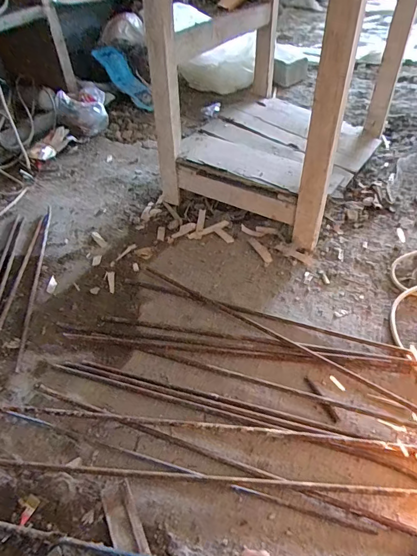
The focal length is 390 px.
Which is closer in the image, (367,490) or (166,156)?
(367,490)

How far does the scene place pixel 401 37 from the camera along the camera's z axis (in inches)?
41.76

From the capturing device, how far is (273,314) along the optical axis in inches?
32.21

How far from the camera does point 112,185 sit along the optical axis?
1218mm

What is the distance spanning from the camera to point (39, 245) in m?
1.018

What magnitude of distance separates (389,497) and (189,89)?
1.740 m

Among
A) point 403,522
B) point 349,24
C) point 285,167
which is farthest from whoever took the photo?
point 285,167

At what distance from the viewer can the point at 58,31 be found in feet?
4.468

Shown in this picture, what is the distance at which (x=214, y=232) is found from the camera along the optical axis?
1030 millimetres

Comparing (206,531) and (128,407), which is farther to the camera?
(128,407)

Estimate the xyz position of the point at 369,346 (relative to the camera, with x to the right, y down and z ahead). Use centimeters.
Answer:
(30.4, 13.0, 74.6)

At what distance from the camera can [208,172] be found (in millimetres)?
1011

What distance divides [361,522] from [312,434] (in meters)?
0.129

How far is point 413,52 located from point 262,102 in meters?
1.409

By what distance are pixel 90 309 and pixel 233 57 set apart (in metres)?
1.387

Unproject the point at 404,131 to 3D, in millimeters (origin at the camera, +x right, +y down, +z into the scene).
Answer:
(702, -526, 1412)

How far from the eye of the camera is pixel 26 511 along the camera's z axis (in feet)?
1.893

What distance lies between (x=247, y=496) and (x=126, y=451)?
20.0 centimetres

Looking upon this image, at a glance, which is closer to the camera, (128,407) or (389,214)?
(128,407)

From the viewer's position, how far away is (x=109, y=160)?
4.345ft

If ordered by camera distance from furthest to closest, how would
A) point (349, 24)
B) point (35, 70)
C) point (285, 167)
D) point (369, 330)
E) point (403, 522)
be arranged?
point (35, 70)
point (285, 167)
point (369, 330)
point (349, 24)
point (403, 522)

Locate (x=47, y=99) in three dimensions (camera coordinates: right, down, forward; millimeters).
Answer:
(-582, -645, 1422)

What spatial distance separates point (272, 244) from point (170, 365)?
0.411m
